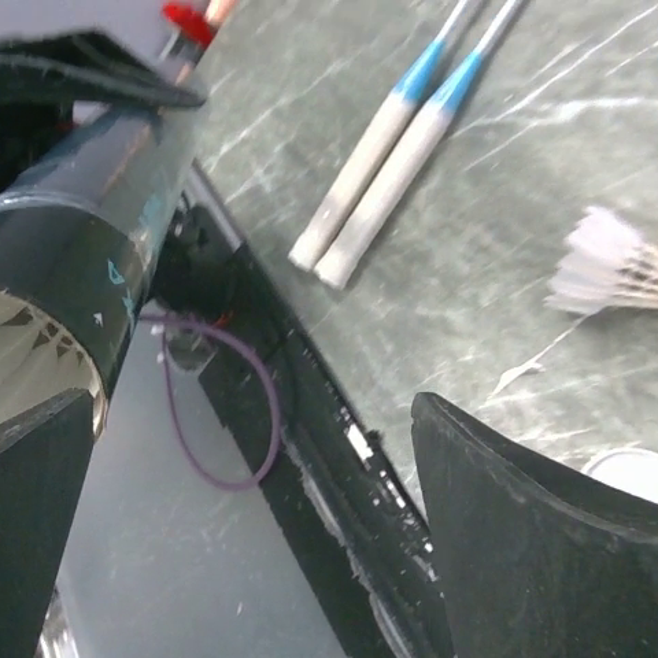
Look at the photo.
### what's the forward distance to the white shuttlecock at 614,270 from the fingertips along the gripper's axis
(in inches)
6.1 inches.

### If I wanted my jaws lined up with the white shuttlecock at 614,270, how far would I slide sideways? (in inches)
Right 7.7 inches.

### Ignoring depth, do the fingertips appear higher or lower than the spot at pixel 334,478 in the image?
Higher.

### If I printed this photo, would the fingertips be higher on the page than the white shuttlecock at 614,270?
No.

